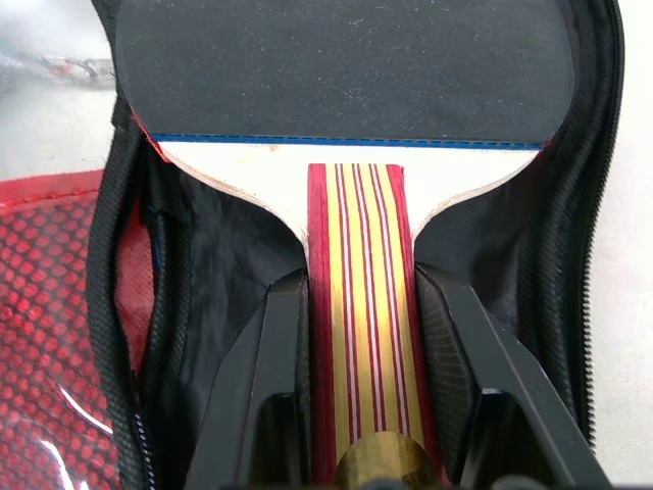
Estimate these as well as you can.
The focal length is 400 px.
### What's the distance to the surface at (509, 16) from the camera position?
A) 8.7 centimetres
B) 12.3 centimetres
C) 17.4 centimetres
B) 12.3 centimetres

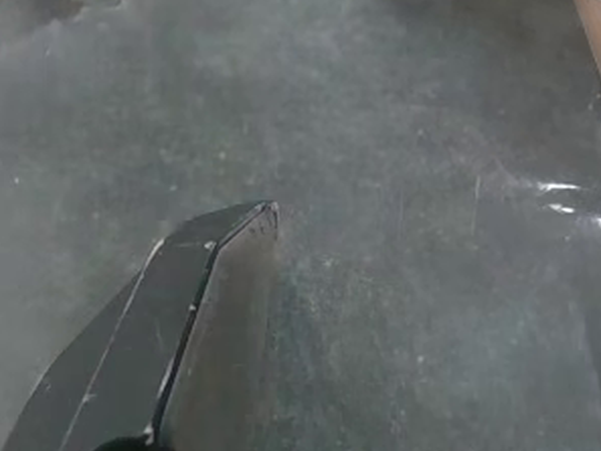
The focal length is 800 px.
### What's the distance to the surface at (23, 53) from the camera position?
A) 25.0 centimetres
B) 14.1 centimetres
B) 14.1 centimetres

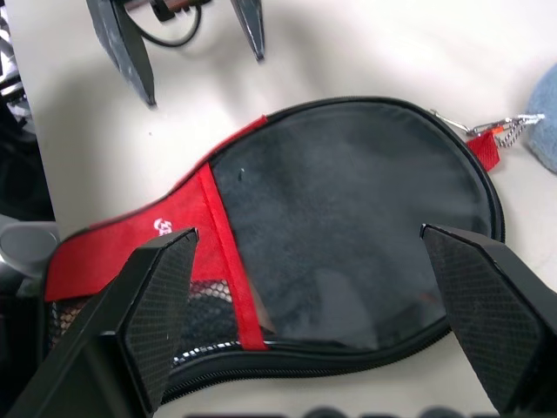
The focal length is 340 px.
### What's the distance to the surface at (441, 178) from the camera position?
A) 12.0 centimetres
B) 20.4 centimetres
B) 20.4 centimetres

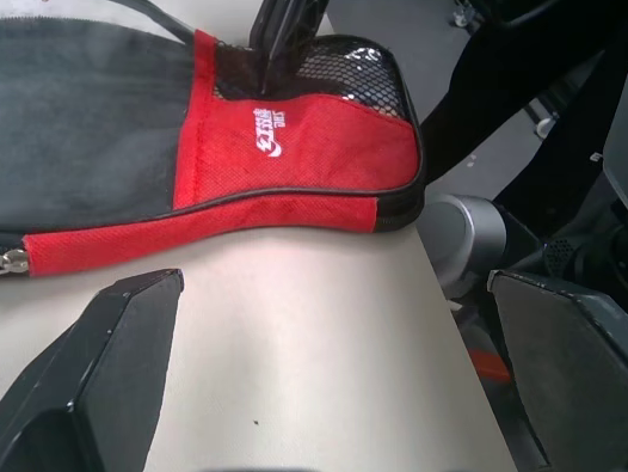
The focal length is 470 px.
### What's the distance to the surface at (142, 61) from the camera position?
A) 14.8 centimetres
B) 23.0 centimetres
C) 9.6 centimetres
B) 23.0 centimetres

